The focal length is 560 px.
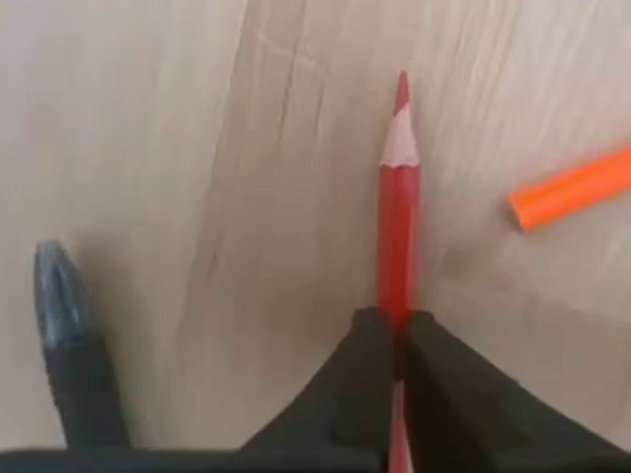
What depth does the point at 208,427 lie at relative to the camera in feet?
0.35

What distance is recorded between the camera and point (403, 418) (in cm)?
10.3

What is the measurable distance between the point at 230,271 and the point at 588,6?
7.8 cm

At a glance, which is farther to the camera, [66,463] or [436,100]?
[436,100]

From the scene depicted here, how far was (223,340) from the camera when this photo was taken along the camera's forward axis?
10.5 centimetres

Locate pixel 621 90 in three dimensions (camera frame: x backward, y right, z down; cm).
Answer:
(-9.6, 5.4, -2.6)

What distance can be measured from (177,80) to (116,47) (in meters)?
0.01

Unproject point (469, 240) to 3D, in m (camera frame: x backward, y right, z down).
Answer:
(-0.101, 0.028, 0.001)

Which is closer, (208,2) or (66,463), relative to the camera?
(66,463)

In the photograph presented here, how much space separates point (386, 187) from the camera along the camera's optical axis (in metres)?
0.10

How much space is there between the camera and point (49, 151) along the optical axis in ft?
0.33

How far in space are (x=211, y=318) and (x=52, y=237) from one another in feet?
0.10

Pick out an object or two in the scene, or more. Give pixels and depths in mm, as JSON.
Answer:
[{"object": "red pencil", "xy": [396, 209], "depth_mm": 98}]

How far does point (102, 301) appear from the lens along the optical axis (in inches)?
4.09

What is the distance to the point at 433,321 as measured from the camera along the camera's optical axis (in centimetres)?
10.0

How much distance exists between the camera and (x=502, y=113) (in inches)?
3.83
